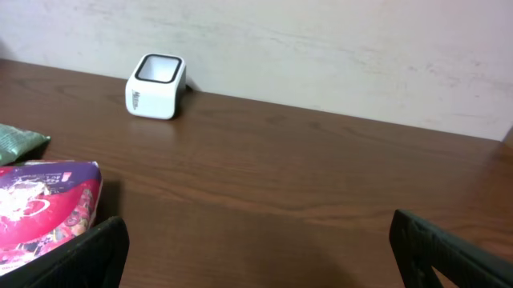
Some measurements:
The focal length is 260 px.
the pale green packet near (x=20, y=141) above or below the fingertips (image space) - Above
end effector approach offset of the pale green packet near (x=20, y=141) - 9 inches
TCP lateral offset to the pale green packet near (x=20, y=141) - Left by 12 inches
